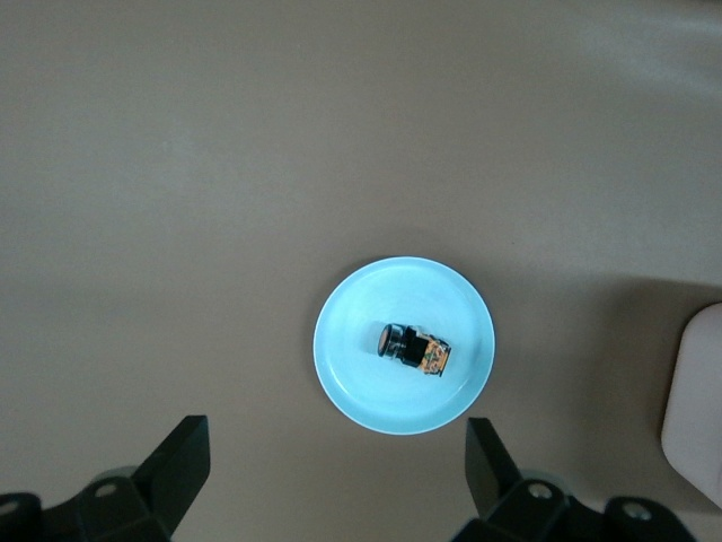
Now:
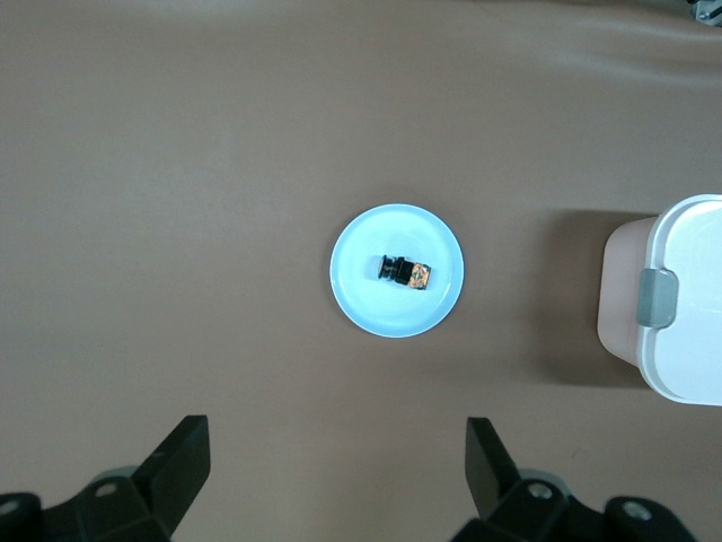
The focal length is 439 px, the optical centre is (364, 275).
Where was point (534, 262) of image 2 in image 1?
[586, 344]
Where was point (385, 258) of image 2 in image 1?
[390, 328]
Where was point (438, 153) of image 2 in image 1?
[473, 188]
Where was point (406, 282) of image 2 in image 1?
[416, 365]
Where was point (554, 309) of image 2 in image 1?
[606, 406]
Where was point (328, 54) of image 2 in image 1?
[334, 39]
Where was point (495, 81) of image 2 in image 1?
[560, 96]
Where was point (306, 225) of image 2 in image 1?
[286, 273]
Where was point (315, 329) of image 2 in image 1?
[288, 411]
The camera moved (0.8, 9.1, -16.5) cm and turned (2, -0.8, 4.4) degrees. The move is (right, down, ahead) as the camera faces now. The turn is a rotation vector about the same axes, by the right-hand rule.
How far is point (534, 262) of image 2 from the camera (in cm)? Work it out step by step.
In image 1: (586, 344)
Lens distortion: small
Corrected for the turn = (586, 344) rotated by (-2, 0.8, -4.4) degrees = (600, 343)
Disparity in y = 343 - 262 = 81 px
Pixels from centre = 343 - 275 = 68 px
Depth = (focal length × move down - pixels from centre × move ahead) / disparity = (439 × 9.1 - 68 × (-16.5)) / 81 = (3994.9 - (-1122)) / 81 = 5116.9 / 81 = 63.2 cm
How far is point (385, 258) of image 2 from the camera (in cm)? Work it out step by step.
In image 1: (390, 328)
Lens distortion: small
Corrected for the turn = (390, 328) rotated by (-2, 0.8, -4.4) degrees = (401, 341)
Disparity in y = 341 - 258 = 83 px
Pixels from centre = 341 - 275 = 66 px
Depth = (focal length × move down - pixels from centre × move ahead) / disparity = (439 × 9.1 - 66 × (-16.5)) / 83 = (3994.9 - (-1089)) / 83 = 5083.9 / 83 = 61.3 cm
